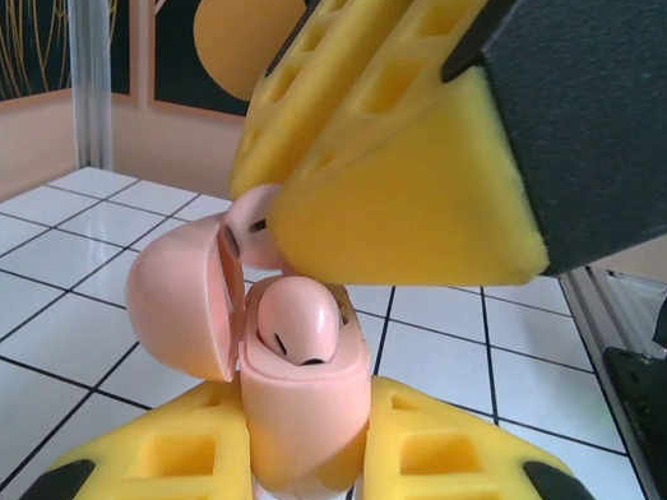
- Image question: is the held earbud at (x=253, y=225) up or down from the case at (x=300, y=406)?
= up
- Relative to the case at (x=300, y=406), how far left/right, up/down and forward/back is the seated earbud at (x=297, y=323), using the camera's directions? [cm] No need to be exact. Use signs: + is right and down and forward.
= 0, -1, 0
- With respect to the held earbud at (x=253, y=225), does the lid appear down or up in the frame?
= down
- Which way across the photo must the lid be dragged so that it reaches the seated earbud at (x=297, y=323)? Answer right or left.
= right
